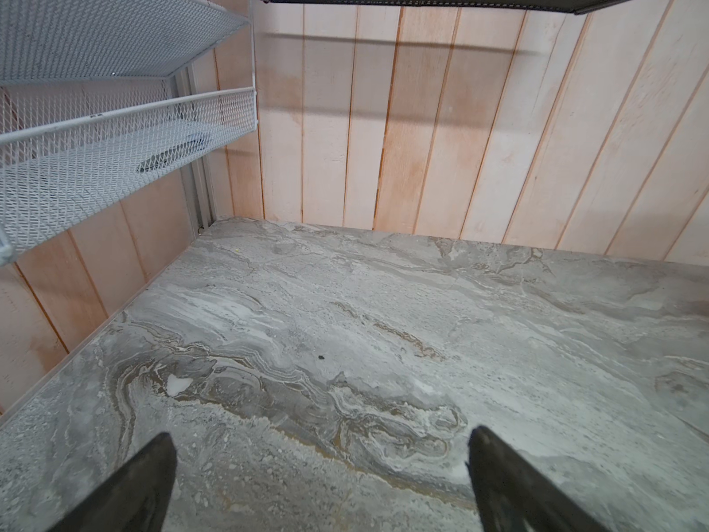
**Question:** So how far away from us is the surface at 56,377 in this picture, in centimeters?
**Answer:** 21.5 cm

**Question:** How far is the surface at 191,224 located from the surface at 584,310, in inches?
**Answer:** 20.0 in

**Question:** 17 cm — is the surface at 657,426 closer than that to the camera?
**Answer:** Nope

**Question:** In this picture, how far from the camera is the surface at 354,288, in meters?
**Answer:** 0.352 m

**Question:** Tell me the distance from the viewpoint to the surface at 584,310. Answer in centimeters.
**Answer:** 35.9 cm

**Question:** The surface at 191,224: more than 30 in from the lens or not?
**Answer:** Nope

